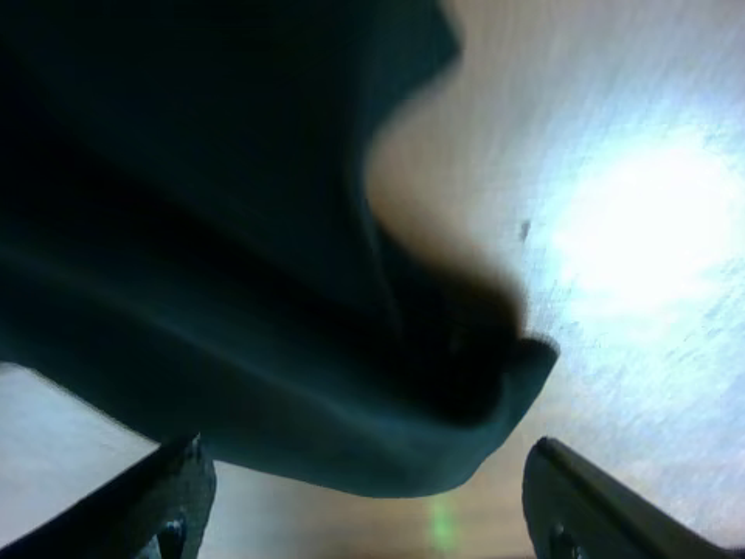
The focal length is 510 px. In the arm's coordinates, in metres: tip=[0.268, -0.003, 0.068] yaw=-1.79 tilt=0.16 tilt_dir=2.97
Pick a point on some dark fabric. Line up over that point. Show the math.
Dark fabric: at (132, 246)
Spot straight below the gripper: (367, 251)
Gap right in the picture ≈ -0.073 m
Gap up in the picture ≈ 0.003 m
Picture right, in the arm's axes = (cos(yaw), sin(yaw)) = (cos(-1.79), sin(-1.79)) = (-0.217, -0.976)
Picture up, in the arm's axes = (-sin(yaw), cos(yaw)) = (0.976, -0.217)
Move = gap right × picture right + gap up × picture up = -0.073 × (-0.217, -0.976) + 0.003 × (0.976, -0.217) = (0.019, 0.071) m
New position = tip + move = (0.268, -0.003) + (0.019, 0.071) = (0.287, 0.068) m
Length of the move = √(0.019² + 0.071²) = 0.073 m
Lined up before the move (within 0.02 m)? 0.073 ≥ 0.02, so no
